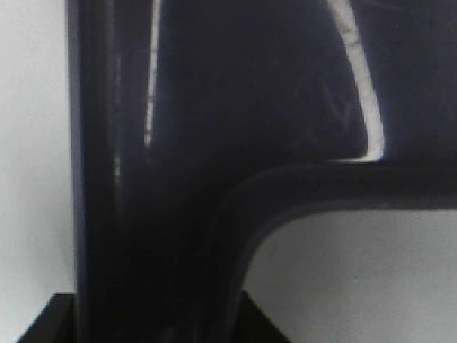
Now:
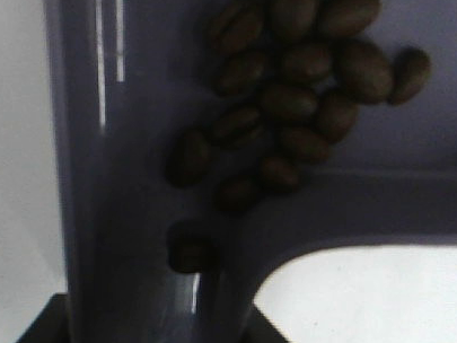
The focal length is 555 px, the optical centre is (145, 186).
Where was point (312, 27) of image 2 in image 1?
out of view
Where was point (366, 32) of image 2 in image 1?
out of view
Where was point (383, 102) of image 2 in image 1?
out of view
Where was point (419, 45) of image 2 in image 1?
out of view
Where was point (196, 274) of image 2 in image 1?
moved
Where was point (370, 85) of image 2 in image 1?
out of view
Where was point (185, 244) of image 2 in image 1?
moved
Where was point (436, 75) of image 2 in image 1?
out of view
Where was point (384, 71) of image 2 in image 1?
out of view
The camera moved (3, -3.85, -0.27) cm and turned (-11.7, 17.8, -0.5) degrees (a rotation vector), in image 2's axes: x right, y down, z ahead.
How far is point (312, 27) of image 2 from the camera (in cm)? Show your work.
Same point in image 1: out of view, so can't triangulate
Estimated depth ≈ 10.6 cm
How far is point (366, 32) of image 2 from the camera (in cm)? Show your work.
Same point in image 1: out of view, so can't triangulate
Estimated depth ≈ 10.8 cm
